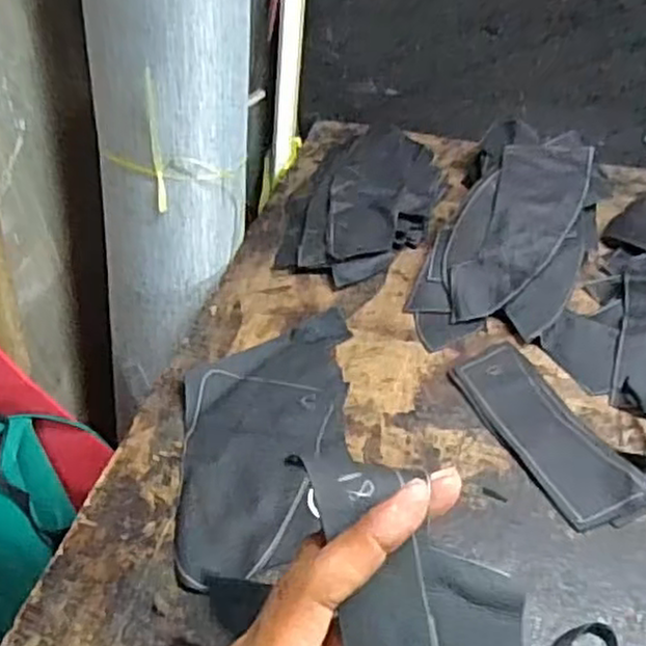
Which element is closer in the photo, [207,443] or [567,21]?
[207,443]

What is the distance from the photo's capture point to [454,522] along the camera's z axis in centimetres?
46.9

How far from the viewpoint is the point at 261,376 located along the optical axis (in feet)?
1.798

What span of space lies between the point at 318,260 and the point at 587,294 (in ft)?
0.697

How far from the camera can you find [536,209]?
61.4 centimetres

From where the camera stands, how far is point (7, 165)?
635 millimetres

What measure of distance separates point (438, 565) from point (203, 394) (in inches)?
12.65

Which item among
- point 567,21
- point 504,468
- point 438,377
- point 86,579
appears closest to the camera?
point 86,579

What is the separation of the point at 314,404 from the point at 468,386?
0.364ft

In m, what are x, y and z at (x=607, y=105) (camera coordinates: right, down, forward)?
(0.261, -0.197, 0.748)

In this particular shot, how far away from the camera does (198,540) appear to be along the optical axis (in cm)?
45.1

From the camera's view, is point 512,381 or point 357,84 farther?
point 357,84

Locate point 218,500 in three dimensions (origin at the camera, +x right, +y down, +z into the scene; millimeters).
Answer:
(-68, 115, 470)

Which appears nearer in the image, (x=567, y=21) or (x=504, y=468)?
(x=504, y=468)

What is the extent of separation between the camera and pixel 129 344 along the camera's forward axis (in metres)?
0.691

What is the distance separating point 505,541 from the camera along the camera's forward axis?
18.18 inches

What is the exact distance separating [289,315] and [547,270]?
0.198 metres

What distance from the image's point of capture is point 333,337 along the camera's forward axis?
0.577m

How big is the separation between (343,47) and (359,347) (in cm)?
37.5

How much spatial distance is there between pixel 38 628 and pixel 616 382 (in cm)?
41.9

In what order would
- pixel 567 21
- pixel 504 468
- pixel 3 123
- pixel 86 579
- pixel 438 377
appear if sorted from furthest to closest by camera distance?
1. pixel 567 21
2. pixel 3 123
3. pixel 438 377
4. pixel 504 468
5. pixel 86 579

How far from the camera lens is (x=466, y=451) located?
0.506 metres

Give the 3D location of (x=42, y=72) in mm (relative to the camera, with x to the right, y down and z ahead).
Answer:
(-243, -213, 657)
